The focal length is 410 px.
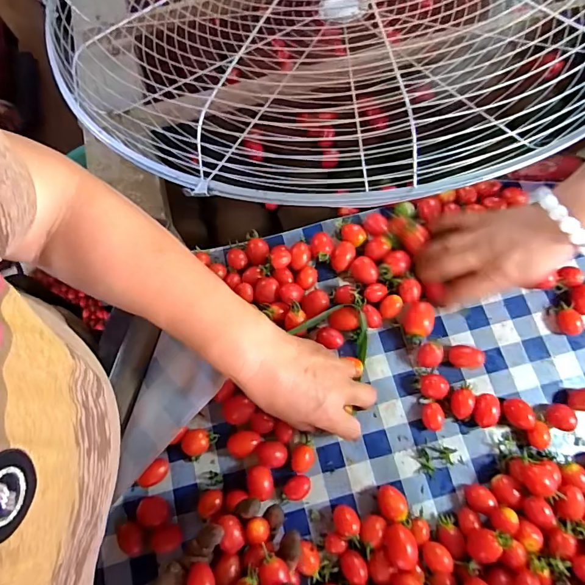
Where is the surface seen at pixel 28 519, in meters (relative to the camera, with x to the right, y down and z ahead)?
(-0.120, 0.104, 0.187)

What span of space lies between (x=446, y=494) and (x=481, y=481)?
0.04m

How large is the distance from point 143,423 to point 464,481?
317mm

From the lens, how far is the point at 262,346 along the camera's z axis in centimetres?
32.5

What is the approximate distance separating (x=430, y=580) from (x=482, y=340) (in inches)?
9.31

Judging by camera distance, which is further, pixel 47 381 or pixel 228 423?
pixel 228 423

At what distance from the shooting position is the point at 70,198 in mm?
276

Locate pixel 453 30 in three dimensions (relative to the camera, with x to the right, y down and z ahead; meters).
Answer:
(0.212, -0.345, 0.540)

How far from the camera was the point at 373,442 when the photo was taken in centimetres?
41.6

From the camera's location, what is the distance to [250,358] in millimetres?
322

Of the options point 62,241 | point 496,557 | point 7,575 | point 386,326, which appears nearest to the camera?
point 7,575

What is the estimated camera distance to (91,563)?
0.774 ft

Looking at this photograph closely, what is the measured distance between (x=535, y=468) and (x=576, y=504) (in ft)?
0.14

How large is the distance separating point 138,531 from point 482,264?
42.2cm

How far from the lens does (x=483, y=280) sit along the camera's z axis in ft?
1.36

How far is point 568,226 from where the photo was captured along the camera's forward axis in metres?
0.37

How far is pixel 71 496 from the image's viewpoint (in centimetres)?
20.8

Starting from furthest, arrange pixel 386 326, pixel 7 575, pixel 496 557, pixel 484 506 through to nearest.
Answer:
pixel 386 326, pixel 484 506, pixel 496 557, pixel 7 575

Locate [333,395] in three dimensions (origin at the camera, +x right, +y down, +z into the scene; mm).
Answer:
(36, 89, 356)

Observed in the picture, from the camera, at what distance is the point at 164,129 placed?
0.52 metres

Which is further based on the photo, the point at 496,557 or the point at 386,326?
the point at 386,326

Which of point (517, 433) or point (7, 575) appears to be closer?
point (7, 575)

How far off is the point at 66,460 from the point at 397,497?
0.978ft
